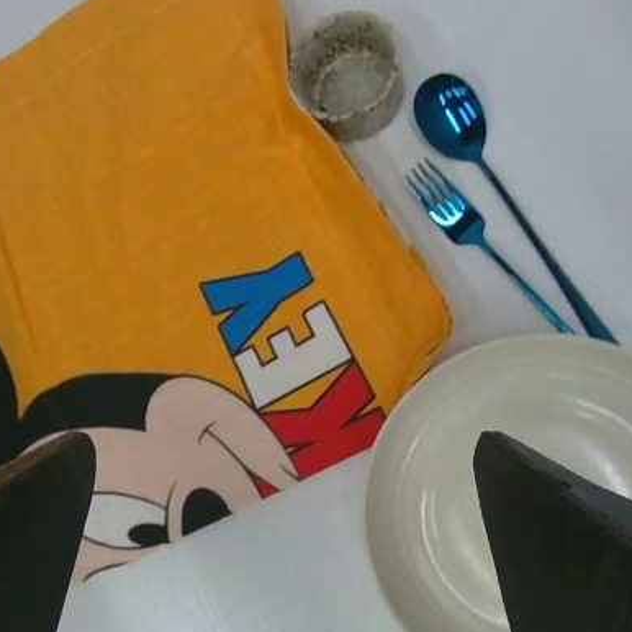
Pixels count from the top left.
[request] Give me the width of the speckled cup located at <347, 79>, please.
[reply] 69 mm
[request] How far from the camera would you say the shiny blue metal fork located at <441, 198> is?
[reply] 395 mm
